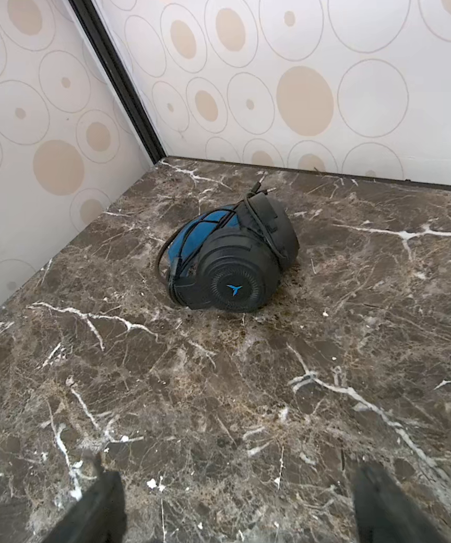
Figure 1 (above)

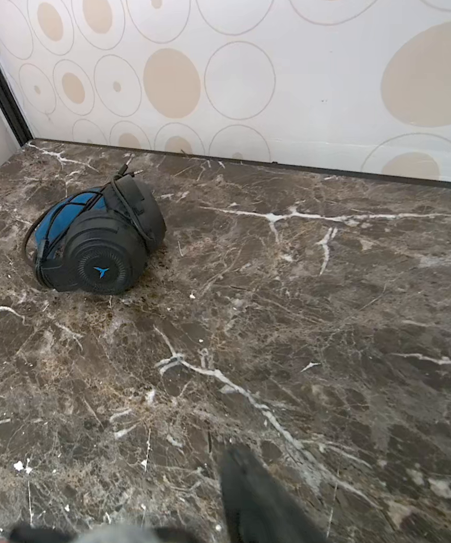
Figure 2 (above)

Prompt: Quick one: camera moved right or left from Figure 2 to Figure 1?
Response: left

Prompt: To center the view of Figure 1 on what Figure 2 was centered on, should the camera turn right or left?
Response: right

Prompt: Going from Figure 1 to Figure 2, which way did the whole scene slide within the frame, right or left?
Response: left

